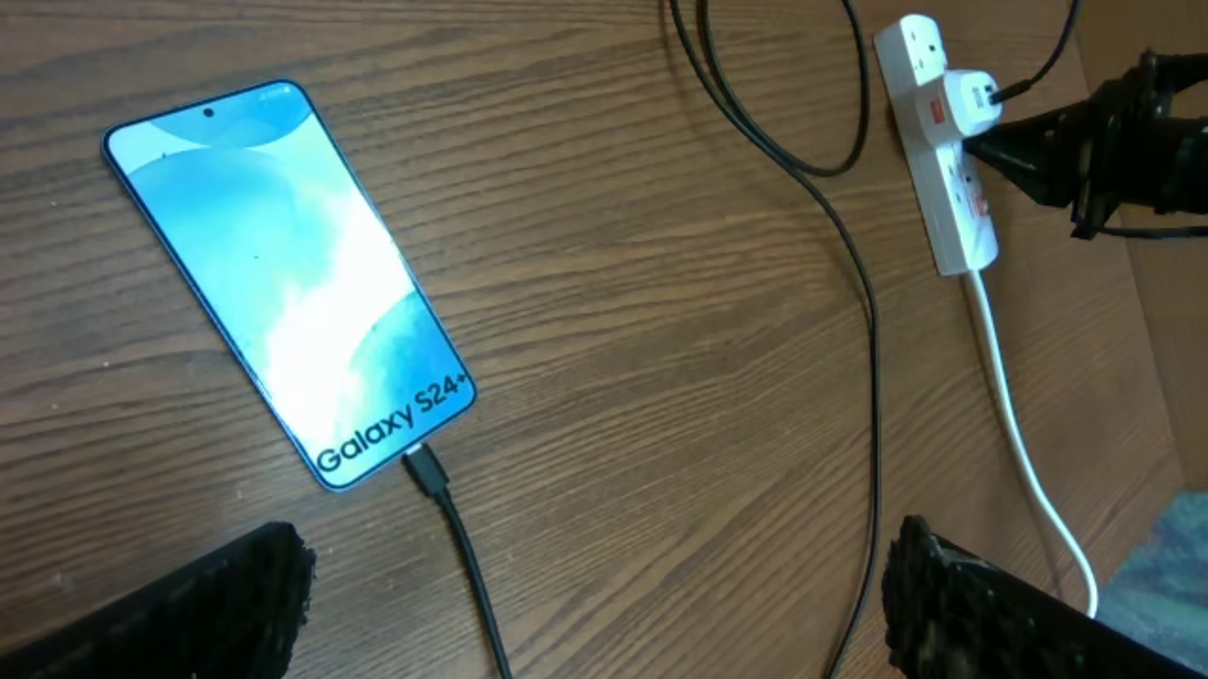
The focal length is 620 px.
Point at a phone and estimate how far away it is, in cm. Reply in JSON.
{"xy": [284, 274], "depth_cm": 24.3}
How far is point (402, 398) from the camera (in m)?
0.261
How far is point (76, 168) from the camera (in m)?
0.218
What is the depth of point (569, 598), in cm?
30.0
